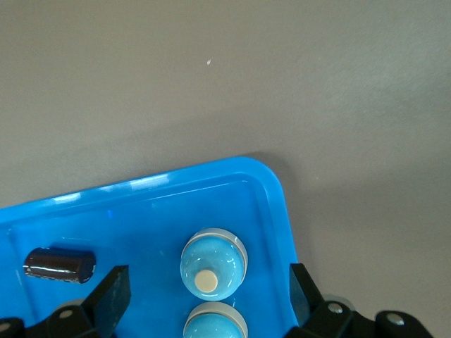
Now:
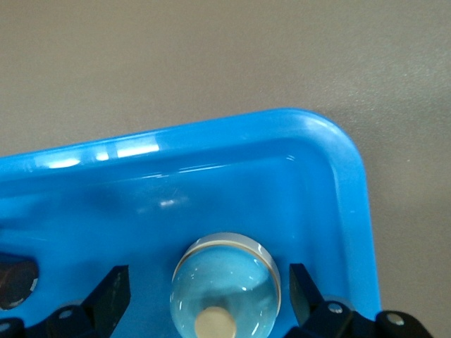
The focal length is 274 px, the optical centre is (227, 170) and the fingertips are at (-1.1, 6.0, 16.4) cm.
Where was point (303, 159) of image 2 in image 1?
[251, 183]
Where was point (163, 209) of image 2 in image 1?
[173, 215]
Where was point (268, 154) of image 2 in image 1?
[232, 180]
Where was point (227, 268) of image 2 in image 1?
[212, 248]
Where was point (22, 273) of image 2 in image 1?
[87, 261]
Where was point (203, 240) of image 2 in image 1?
[199, 233]
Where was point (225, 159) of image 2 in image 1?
[208, 184]
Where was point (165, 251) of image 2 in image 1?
[176, 240]
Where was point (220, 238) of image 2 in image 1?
[209, 231]
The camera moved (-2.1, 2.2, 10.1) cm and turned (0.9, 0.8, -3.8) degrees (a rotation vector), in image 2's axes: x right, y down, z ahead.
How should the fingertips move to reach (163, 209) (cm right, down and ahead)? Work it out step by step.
In image 1: (173, 215)
Lens distortion: small
Corrected for the turn = (173, 215) rotated by (-0.9, -0.8, 3.8) degrees = (166, 216)
Disparity in y = 216 - 209 = 7 px, too small to triangulate
Depth by eye: about 17.0 cm
Right of the camera = (x - centre x) * depth / focal length = (163 - 227) * 17.0 / 274 = -4.0 cm
Down from the camera = (y - centre y) * depth / focal length = (209 - 170) * 17.0 / 274 = 2.4 cm
Offset = (right, down, depth) - fingertips = (-4.0, 2.4, 17.0) - (-1.1, 6.0, 16.4) = (-2.9, -3.6, 0.6) cm
Would the fingertips close on that exact spot? no
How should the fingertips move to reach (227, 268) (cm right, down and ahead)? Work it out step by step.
In image 1: (212, 248)
Lens distortion: small
Corrected for the turn = (212, 248) rotated by (-0.9, -0.8, 3.8) degrees = (203, 251)
Disparity in x = 203 - 227 = -24 px
Pixels from centre = 203 - 227 = -24 px
Depth = (focal length * move right - pixels from centre * move ahead) / disparity = (274 * (-2.1) - (-24) * 10.1) / (-24) = (-575.4 - (-242.4)) / (-24) = -333 / (-24) = 13.9 cm
Right of the camera = (x - centre x) * depth / focal length = (227 - 227) * 13.9 / 274 = 0.0 cm
Down from the camera = (y - centre y) * depth / focal length = (268 - 170) * 13.9 / 274 = 5.0 cm
Offset = (right, down, depth) - fingertips = (0.0, 5.0, 13.9) - (-1.1, 6.0, 16.4) = (1.1, -1.0, -2.5) cm
Would the fingertips close on that exact spot? maybe
